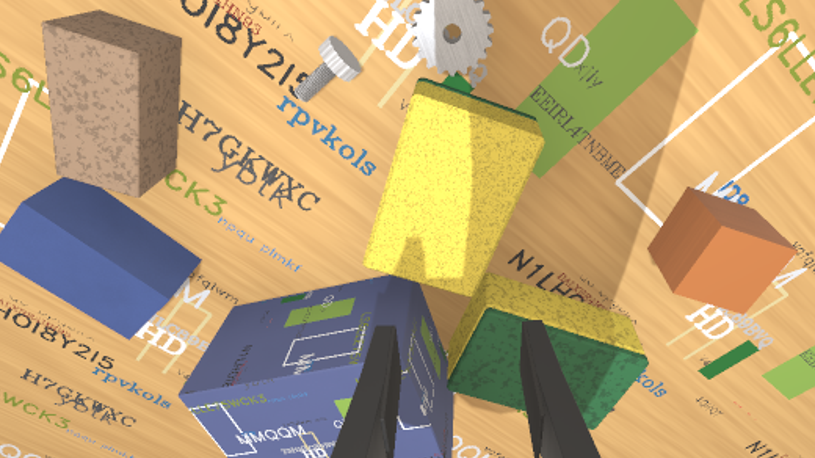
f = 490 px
Straight-line distance, gripper fingertips to the block at (94, 254)? Answer in cm. Answer: 20.0 centimeters
How far do the fingertips need to slide left or right to match up with the box at (113, 101)? Answer in cm. Answer: 14.1 centimeters to the left
Say how far the tool tip is from the sponge at (452, 187). Answer in cm. Answer: 8.9 centimeters
What's the sideways correction so the jaws line up with the bolt at (333, 65)? Answer in cm. Answer: 5.2 centimeters to the left
Gripper tips nearest to the block at (718, 251) or the box at (307, 381)? Answer: the box
